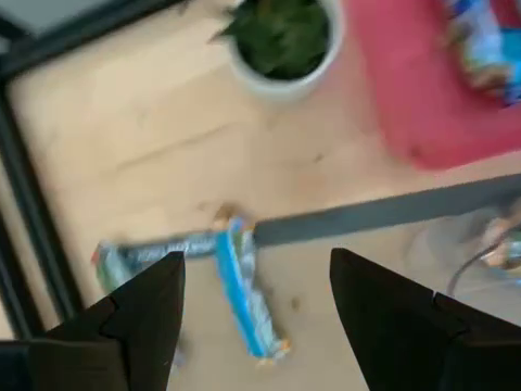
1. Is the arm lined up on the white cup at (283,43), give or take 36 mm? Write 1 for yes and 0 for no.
0
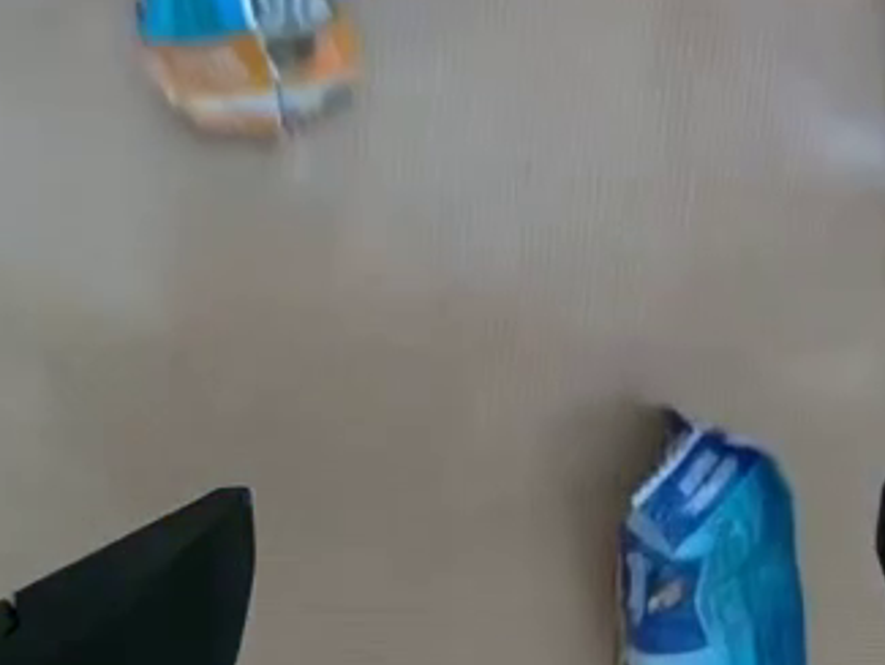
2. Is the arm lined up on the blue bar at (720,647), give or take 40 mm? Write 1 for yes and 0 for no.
0
